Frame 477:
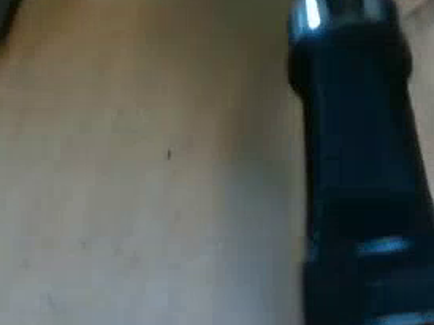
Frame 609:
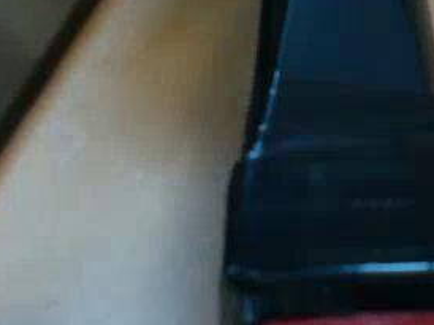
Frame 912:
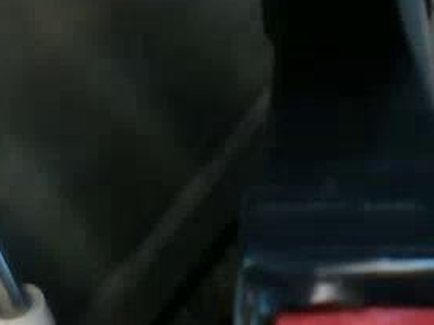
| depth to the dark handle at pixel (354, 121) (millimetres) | 118 |
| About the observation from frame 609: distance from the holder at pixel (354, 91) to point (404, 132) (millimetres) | 9 |
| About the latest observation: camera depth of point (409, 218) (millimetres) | 101 |
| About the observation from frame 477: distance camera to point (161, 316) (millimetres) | 306 |
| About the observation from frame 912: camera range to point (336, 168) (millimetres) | 109 |
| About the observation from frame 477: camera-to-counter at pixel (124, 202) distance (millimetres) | 330 |
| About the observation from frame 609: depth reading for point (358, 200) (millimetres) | 97 |
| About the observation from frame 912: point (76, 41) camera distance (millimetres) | 230 |
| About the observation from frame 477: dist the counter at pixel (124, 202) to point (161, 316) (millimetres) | 44 |
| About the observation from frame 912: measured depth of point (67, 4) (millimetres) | 224 |
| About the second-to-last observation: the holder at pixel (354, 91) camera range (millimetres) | 109 |
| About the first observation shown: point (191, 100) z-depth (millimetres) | 348 |
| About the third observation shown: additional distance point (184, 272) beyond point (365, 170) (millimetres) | 170 |
